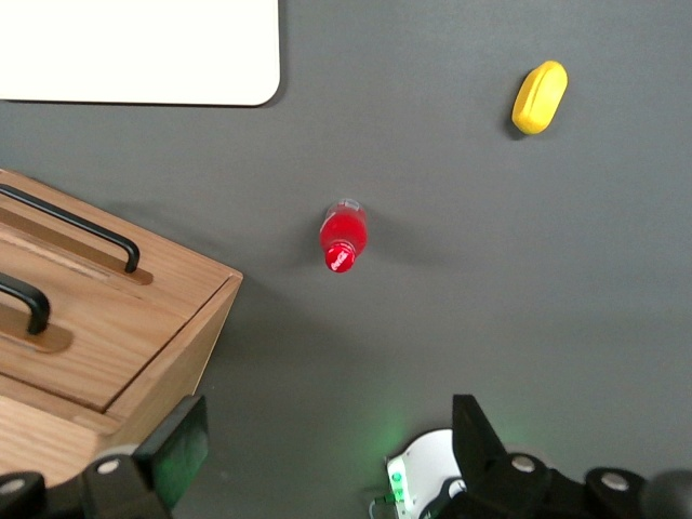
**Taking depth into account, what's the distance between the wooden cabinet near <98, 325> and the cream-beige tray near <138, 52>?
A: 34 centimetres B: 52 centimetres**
A

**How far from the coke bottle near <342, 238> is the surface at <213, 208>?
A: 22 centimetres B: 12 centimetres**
A

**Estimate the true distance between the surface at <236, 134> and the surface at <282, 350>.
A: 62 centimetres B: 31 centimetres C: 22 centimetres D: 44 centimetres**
B

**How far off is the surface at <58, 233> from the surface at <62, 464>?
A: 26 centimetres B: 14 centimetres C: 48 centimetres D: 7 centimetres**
A

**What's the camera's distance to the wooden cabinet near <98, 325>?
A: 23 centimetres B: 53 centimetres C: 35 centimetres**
C

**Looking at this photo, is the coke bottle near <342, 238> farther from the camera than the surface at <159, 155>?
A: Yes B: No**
B

